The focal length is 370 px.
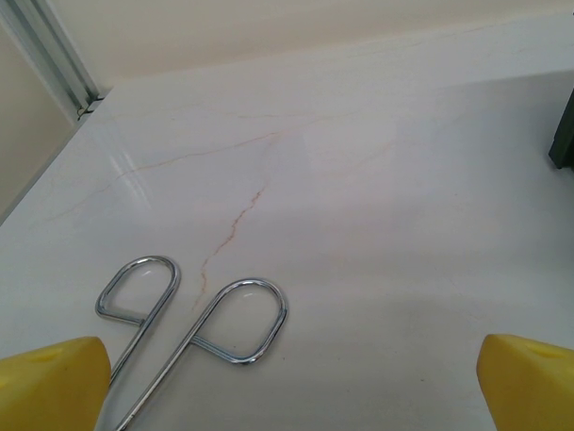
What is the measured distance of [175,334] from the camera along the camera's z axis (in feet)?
0.617

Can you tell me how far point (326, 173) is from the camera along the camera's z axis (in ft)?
0.833

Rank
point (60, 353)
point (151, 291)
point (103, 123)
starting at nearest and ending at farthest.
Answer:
1. point (60, 353)
2. point (151, 291)
3. point (103, 123)

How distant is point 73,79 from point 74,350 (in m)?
0.472

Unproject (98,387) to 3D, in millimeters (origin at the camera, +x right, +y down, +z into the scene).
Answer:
(-47, 42, 90)

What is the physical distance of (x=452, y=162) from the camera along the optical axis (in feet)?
0.777

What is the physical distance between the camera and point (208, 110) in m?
0.349

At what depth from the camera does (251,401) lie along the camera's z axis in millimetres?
159

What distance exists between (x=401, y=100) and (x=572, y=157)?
0.128 meters

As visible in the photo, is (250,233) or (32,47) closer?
(250,233)

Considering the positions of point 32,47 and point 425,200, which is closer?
point 425,200

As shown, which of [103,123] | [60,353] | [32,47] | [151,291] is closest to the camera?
[60,353]

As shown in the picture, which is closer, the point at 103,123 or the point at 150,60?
the point at 103,123

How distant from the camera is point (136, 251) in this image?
237 mm

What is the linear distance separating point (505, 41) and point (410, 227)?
244mm

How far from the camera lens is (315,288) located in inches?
7.60

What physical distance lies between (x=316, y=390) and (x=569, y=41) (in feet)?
1.155

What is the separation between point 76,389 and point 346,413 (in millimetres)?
106

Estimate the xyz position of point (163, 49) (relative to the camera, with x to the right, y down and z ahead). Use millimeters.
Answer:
(-145, -195, 433)

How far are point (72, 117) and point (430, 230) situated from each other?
1.464 ft

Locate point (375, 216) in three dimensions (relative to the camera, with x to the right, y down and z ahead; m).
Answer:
(0.052, 0.001, 0.218)

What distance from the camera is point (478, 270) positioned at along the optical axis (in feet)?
0.594

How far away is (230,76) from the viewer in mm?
394
